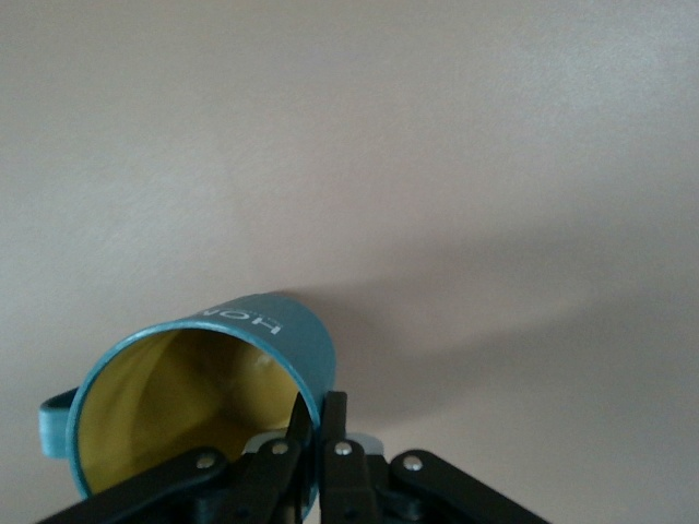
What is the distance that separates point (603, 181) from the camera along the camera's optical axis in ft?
0.75

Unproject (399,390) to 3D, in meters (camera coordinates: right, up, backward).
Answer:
(0.027, -0.073, -0.244)

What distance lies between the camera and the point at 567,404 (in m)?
0.24

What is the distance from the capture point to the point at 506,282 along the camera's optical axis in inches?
9.26

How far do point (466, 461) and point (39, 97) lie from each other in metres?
0.32

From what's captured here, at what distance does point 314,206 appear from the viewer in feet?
0.77

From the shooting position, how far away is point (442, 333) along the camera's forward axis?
0.24 metres

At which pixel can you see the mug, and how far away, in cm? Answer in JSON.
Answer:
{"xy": [198, 403], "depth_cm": 21.4}

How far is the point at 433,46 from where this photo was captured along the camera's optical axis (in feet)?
0.73

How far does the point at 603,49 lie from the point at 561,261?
0.11m

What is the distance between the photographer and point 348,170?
0.23 meters

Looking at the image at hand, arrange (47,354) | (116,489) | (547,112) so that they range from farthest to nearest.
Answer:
(47,354)
(547,112)
(116,489)

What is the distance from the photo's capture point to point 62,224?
0.780ft

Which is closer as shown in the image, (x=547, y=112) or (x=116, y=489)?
(x=116, y=489)

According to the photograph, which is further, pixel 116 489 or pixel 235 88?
pixel 235 88

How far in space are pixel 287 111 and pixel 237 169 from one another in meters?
0.04

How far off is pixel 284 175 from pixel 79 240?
0.12m

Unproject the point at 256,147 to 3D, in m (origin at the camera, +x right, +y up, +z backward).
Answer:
(-0.052, 0.063, -0.230)
